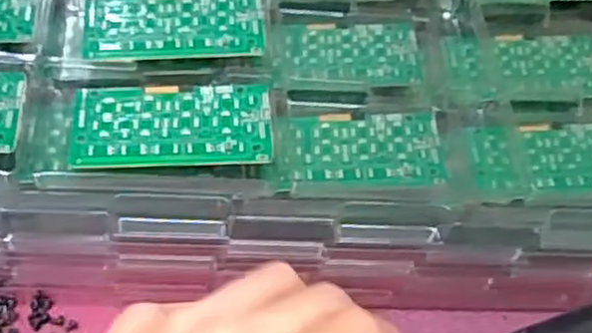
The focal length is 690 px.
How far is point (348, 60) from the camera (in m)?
0.386
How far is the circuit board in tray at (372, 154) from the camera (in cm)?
35.6
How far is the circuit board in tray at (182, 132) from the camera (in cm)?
33.2
